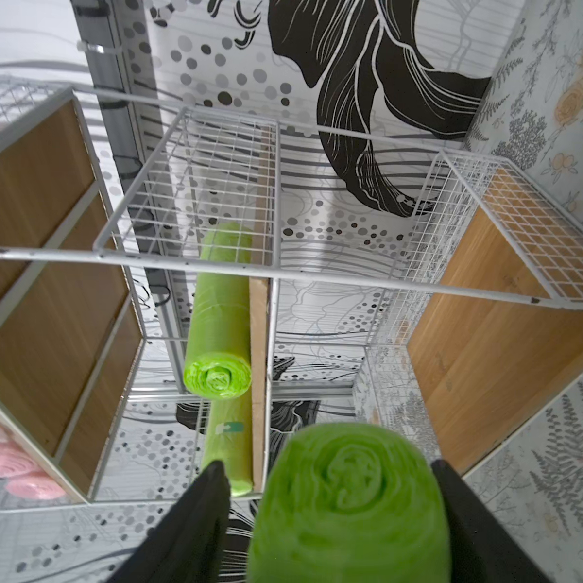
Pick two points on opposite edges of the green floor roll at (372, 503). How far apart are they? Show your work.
Physical span ≈ 4.2 cm
Opposite edges: (261, 503), (442, 503)
Span in pixels = 442 - 261 = 181 px
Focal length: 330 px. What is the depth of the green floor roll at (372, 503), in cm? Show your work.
Distance = focal length · physical span / span in pixels = 330 · 4.2 / 181 = 7.7 cm
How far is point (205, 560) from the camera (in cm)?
8.3
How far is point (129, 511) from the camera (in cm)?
65.2
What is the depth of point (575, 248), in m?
0.240
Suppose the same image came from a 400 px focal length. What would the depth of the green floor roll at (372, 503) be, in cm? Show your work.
Distance = focal length · physical span / span in pixels = 400 · 4.2 / 181 = 9.3 cm
